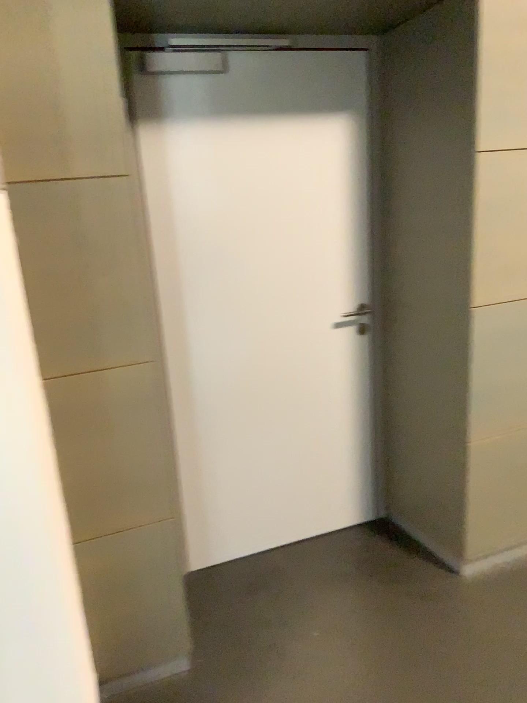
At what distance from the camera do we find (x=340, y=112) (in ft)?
7.16

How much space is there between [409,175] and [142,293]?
117 cm

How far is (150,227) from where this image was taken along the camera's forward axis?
2.04 meters

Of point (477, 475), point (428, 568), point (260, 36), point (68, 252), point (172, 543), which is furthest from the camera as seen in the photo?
point (428, 568)

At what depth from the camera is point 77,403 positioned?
161cm

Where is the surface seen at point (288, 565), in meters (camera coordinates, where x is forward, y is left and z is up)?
(2.44, -0.11, -0.92)

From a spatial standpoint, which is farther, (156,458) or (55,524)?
(156,458)

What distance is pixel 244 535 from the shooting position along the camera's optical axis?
2.48 m

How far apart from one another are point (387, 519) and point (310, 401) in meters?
0.73

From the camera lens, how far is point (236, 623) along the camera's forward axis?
214 centimetres

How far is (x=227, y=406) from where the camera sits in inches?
91.2

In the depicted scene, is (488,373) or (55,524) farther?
(488,373)

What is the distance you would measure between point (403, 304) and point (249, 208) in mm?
738

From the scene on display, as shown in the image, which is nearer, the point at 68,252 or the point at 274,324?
the point at 68,252

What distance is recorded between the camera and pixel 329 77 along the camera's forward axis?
2133 mm

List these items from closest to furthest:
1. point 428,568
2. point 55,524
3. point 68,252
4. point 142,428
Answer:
point 55,524 < point 68,252 < point 142,428 < point 428,568

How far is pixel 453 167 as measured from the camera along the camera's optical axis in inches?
78.3

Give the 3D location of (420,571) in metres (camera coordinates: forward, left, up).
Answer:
(2.35, -0.63, -0.91)

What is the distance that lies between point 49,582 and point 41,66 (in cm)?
118

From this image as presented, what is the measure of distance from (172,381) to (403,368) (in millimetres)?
955

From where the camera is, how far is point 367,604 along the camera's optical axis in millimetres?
2188

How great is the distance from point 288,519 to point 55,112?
1.84 metres

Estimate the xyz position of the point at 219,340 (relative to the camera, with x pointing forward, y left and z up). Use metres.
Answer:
(2.24, 0.16, 0.01)
